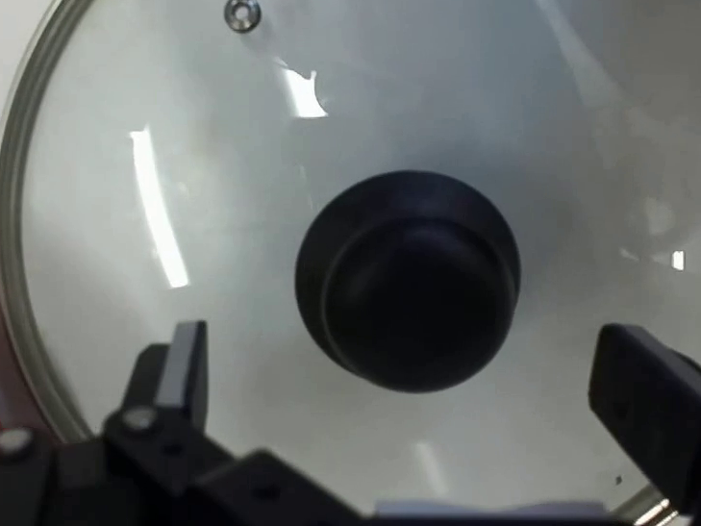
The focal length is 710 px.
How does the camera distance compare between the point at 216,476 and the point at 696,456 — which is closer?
the point at 216,476

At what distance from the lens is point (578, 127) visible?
0.221m

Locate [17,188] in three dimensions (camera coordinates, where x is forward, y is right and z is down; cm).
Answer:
(21.3, -10.5, -2.4)

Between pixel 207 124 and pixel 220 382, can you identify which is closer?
pixel 207 124

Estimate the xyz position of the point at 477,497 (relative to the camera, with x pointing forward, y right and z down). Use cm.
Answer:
(25.5, 4.4, 8.3)

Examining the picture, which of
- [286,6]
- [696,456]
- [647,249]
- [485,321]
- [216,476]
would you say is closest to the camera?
[216,476]

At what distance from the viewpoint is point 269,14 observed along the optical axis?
206 mm

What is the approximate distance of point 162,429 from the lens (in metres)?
0.111

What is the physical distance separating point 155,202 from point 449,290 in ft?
0.326

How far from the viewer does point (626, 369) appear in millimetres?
154

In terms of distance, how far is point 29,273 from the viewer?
222 millimetres

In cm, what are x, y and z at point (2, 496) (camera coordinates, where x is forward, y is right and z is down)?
(9.3, -4.8, 3.2)

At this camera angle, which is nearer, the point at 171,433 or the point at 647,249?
the point at 171,433

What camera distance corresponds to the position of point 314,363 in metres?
0.236

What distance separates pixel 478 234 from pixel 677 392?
60 millimetres

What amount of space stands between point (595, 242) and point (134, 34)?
15.6 cm

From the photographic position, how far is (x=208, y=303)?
228 millimetres

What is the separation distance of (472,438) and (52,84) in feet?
0.591

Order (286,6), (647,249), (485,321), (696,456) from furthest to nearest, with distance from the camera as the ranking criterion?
(647,249)
(286,6)
(485,321)
(696,456)

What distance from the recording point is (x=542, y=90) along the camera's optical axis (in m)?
0.218

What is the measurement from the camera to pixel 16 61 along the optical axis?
0.204m

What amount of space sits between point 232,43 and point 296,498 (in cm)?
15.3

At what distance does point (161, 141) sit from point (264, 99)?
0.035 meters
